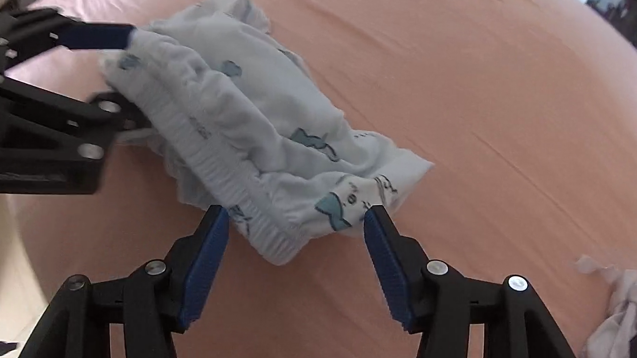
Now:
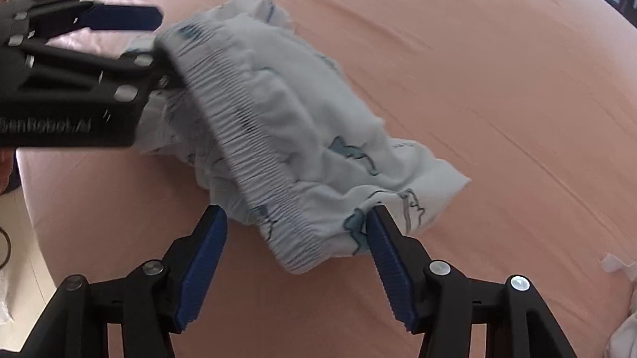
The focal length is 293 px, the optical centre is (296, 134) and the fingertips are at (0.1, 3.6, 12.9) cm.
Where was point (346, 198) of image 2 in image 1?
[313, 183]
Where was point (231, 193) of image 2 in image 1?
[196, 186]
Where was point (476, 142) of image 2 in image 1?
[441, 133]
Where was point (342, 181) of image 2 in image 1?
[305, 168]
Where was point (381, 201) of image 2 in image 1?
[355, 185]
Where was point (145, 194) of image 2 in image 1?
[119, 183]
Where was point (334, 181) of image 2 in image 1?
[297, 169]
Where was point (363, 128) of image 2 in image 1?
[325, 120]
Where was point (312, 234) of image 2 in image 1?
[288, 222]
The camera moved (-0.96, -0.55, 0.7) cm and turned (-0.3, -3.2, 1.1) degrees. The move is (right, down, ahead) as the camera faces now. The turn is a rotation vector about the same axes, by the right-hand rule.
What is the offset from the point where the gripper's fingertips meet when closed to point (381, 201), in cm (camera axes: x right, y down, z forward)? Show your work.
Same point in image 1: (355, 185)
Lens distortion: too large to triangulate
Estimated depth ≈ 12.9 cm
Right of the camera ≈ 3.9 cm
Down from the camera ≈ 3.1 cm
Offset = (right, down, depth) − fingertips = (3.9, 3.1, 12.9) − (0.1, 3.6, 12.9) = (3.8, -0.5, 0.0) cm
Between the fingers? maybe
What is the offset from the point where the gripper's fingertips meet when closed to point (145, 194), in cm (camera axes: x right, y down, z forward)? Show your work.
Same point in image 1: (119, 183)
Lens distortion: too large to triangulate
Estimated depth ≈ 19.7 cm
Right of the camera ≈ -11.4 cm
Down from the camera ≈ 4.5 cm
Offset = (right, down, depth) − fingertips = (-11.4, 4.5, 19.7) − (0.1, 3.6, 12.9) = (-11.5, 0.9, 6.8) cm
Between the fingers? no
